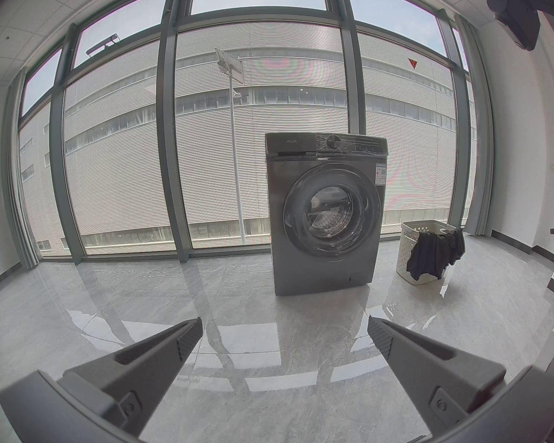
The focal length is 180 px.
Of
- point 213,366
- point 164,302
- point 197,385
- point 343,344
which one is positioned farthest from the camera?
point 164,302

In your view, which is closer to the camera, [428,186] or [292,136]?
[292,136]

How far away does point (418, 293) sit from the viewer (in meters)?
0.820

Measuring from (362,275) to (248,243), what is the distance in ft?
3.149

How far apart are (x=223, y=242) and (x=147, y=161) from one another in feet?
3.189

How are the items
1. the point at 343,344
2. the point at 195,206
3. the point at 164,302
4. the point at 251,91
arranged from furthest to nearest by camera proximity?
the point at 195,206
the point at 251,91
the point at 164,302
the point at 343,344

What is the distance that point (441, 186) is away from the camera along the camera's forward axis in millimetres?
1533

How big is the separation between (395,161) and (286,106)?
1.095 metres

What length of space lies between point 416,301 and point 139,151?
7.423ft

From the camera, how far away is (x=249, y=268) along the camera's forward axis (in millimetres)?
1265

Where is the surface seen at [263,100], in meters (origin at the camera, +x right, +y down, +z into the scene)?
(-0.105, -0.928, 1.216)

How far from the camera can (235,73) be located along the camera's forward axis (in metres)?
1.130

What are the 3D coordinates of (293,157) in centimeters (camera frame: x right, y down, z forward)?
(6.8, -27.0, 73.0)

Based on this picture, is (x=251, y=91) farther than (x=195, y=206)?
No

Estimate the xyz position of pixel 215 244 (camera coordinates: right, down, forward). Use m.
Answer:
(-0.546, 0.200, 1.522)

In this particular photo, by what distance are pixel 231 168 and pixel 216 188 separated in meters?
0.202

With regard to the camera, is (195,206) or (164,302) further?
(195,206)

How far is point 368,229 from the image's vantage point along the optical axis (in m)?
0.855

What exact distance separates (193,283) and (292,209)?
83.8 centimetres

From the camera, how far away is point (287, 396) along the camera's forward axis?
0.434 m

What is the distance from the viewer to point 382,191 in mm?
802

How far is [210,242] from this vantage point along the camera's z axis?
1518mm

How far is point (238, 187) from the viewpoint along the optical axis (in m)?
1.398
